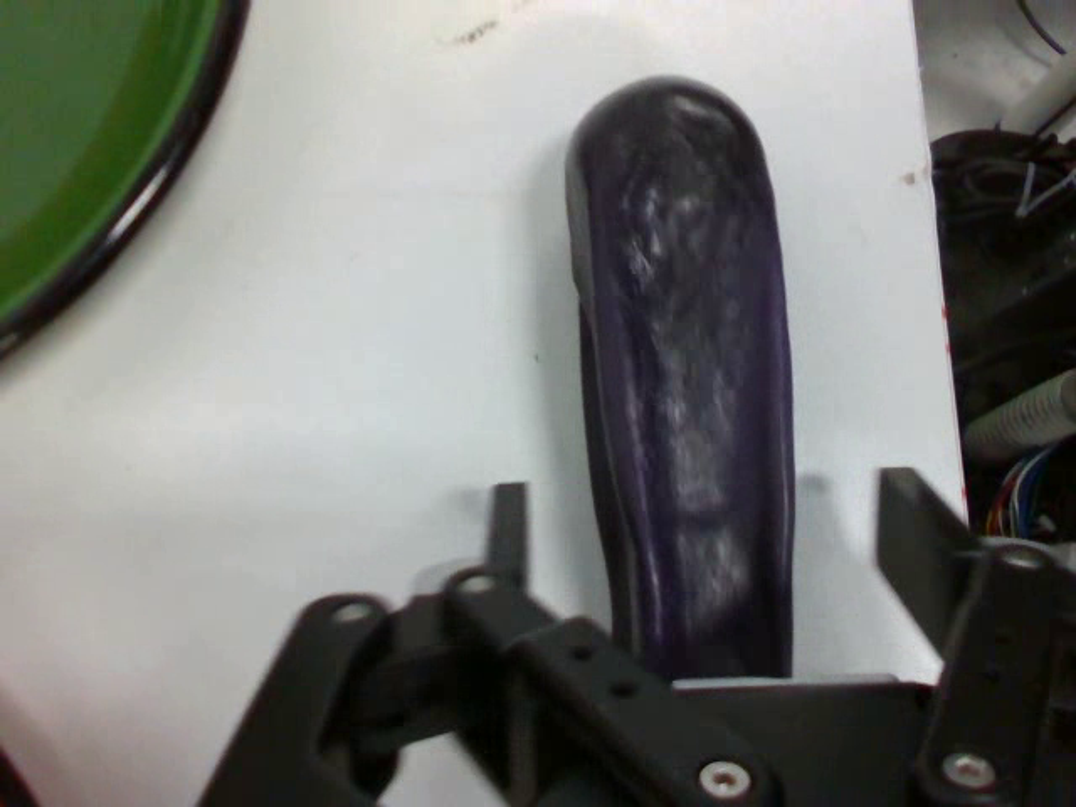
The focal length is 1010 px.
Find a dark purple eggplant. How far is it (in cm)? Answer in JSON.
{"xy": [669, 194], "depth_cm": 20.3}
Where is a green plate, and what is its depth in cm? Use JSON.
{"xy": [110, 83], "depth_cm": 22.2}
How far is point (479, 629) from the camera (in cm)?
13.0
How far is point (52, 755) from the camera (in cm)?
20.3
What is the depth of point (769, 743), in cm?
10.7
